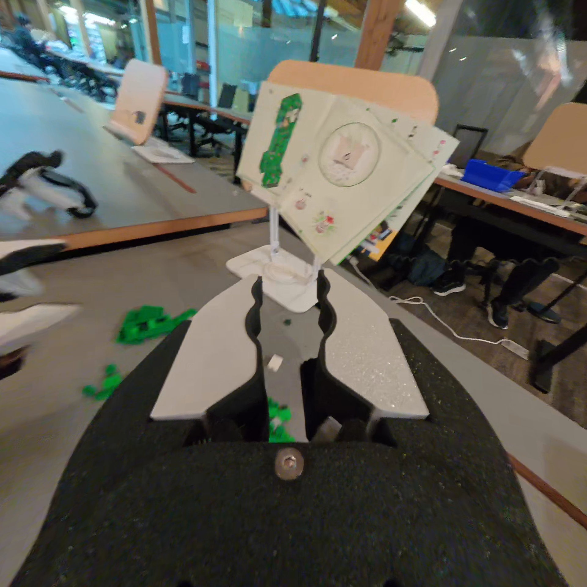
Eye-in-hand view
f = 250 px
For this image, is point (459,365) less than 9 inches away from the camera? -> no
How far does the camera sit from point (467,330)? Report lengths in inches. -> about 67.5 inches
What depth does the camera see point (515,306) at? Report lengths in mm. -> about 2033 millimeters
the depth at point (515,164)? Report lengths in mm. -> about 1491 millimeters
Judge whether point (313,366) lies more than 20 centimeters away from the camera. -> yes
